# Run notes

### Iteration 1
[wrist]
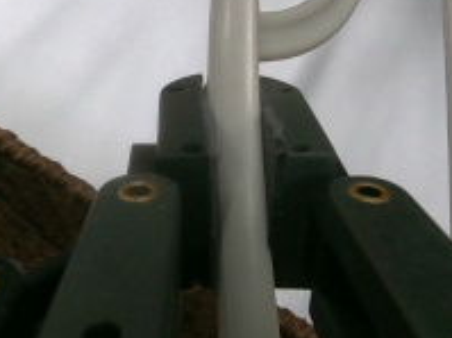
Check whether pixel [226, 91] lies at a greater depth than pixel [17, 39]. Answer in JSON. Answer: {"estimate": false}
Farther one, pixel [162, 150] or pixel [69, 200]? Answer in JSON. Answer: {"estimate": "pixel [69, 200]"}
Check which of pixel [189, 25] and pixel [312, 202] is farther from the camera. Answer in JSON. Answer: {"estimate": "pixel [189, 25]"}

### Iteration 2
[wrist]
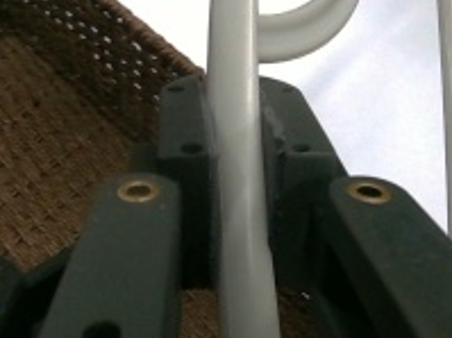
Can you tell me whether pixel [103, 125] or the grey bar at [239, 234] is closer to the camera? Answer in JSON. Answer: {"estimate": "grey bar at [239, 234]"}
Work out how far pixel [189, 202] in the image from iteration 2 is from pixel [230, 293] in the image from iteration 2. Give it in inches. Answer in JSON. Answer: {"estimate_in": 0.7}
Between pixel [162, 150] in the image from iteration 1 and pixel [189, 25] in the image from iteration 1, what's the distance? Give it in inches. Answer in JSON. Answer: {"estimate_in": 12.1}
